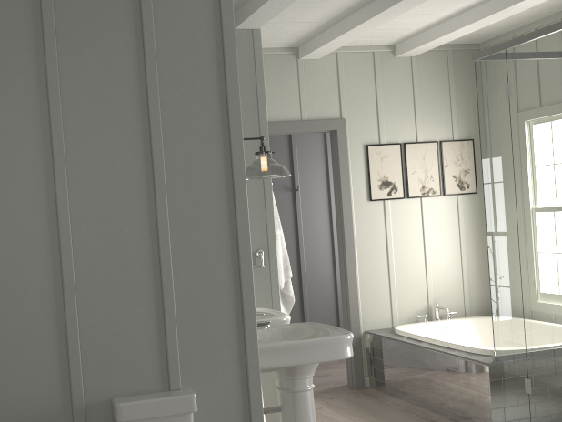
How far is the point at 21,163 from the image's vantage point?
10.1ft

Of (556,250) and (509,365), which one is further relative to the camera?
(509,365)

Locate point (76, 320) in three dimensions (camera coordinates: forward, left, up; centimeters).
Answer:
(313, 81, -44)

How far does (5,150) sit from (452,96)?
15.4 ft

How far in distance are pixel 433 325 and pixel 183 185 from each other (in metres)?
3.87

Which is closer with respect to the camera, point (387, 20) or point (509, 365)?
point (509, 365)

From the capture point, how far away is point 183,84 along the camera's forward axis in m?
3.32

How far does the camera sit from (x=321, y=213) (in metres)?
7.96

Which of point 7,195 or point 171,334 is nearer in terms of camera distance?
point 7,195

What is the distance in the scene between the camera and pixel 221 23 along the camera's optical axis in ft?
11.1

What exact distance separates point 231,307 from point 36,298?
31.7 inches

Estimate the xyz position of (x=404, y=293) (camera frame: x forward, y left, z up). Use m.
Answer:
(6.78, -1.01, -0.68)

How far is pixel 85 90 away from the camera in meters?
3.18

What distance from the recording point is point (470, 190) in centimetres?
700

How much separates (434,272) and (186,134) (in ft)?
13.2

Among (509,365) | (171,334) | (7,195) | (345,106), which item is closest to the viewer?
(7,195)

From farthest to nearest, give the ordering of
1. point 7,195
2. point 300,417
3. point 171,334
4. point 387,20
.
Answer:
1. point 387,20
2. point 300,417
3. point 171,334
4. point 7,195

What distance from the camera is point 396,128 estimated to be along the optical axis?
22.3ft

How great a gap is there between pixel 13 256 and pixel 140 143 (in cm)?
68

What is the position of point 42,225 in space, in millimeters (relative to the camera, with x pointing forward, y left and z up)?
(3100, 942, -55)

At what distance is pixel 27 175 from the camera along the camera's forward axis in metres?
3.09

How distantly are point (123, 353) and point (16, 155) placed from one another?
35.3 inches

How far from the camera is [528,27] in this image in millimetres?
6470
